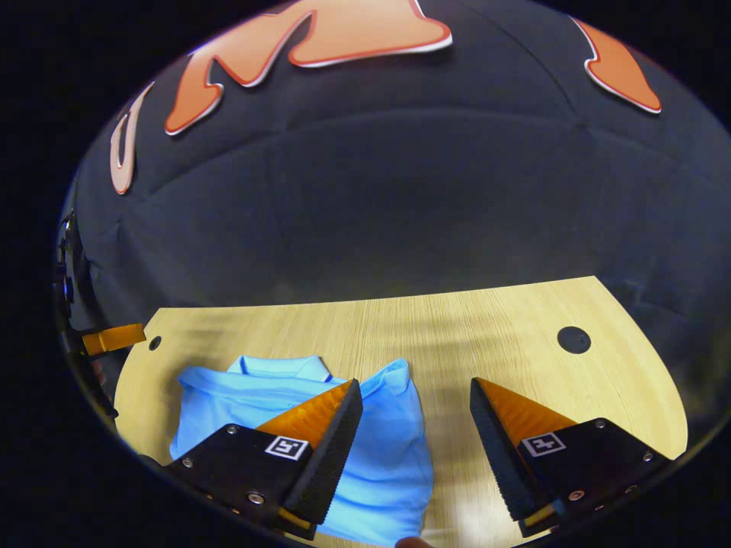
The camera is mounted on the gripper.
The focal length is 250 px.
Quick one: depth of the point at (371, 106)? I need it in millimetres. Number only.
173
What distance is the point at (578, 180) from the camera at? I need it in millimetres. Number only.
174
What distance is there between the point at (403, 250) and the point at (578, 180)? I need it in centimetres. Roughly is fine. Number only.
23
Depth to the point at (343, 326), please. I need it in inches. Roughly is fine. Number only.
13
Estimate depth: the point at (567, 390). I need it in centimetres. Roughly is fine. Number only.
15
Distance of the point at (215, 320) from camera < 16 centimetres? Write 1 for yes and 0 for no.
0
